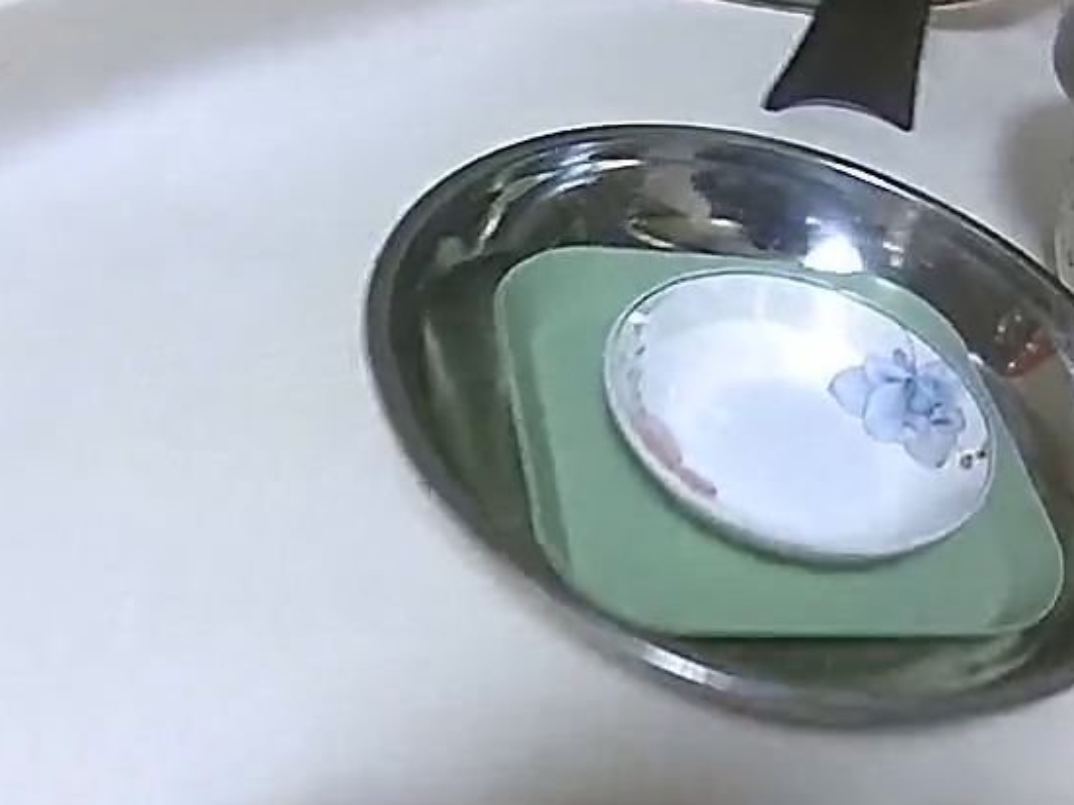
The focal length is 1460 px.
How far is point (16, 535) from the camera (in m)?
0.328
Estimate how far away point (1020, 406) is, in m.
0.364
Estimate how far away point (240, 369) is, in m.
0.375
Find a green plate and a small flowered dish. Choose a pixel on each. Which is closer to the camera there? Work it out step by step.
Green plate: pixel (620, 544), depth ≈ 33.3 cm
Small flowered dish: pixel (794, 421), depth ≈ 36.7 cm
Comparison: 33.3 < 36.7
Closer to the camera: green plate
